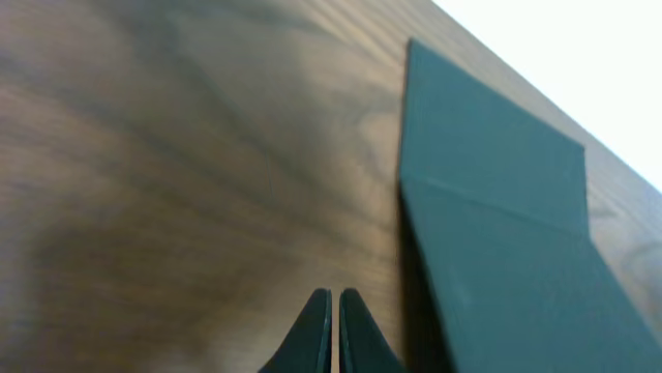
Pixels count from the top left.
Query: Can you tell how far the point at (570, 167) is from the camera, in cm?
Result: Approximately 26.1 cm.
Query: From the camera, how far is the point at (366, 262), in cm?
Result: The camera is 14.6 cm from the point at (366, 262).
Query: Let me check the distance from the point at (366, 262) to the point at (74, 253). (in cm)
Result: About 10.3 cm, straight-line.
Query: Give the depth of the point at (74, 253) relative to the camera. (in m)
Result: Roughly 0.093 m from the viewpoint.
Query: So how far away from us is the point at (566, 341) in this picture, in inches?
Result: Roughly 7.6 in.
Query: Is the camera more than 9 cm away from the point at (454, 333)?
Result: yes
